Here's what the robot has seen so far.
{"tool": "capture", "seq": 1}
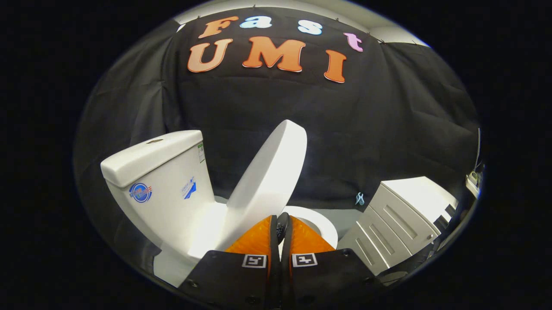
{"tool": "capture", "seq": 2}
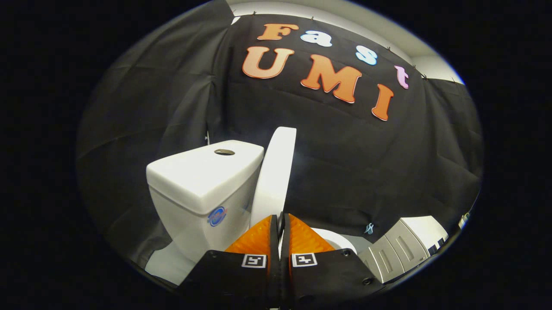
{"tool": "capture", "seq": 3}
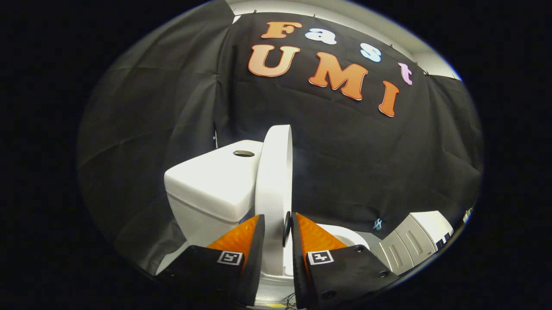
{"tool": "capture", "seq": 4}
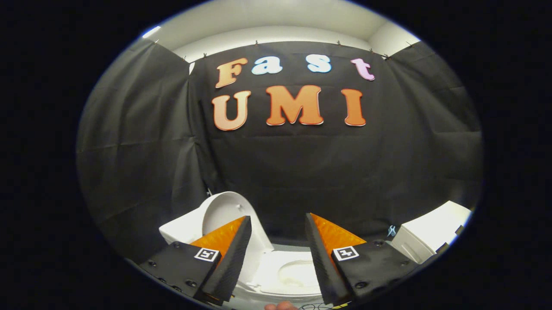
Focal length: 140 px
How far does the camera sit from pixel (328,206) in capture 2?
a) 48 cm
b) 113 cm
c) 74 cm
b) 113 cm
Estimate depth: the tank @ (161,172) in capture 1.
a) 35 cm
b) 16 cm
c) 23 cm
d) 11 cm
c) 23 cm
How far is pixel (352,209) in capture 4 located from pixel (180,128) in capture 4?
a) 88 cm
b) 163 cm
b) 163 cm
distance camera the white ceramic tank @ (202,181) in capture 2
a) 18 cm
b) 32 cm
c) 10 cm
a) 18 cm
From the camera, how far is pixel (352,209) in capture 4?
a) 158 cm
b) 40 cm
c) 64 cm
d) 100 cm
d) 100 cm
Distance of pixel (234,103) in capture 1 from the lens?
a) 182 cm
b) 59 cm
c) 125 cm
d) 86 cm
d) 86 cm
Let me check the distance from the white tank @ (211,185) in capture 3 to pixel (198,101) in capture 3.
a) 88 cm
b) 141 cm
a) 88 cm
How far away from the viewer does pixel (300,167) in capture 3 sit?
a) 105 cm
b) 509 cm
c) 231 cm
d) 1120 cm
a) 105 cm
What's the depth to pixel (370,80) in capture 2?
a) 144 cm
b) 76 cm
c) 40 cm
b) 76 cm
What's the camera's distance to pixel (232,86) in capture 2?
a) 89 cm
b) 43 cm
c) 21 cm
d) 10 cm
a) 89 cm
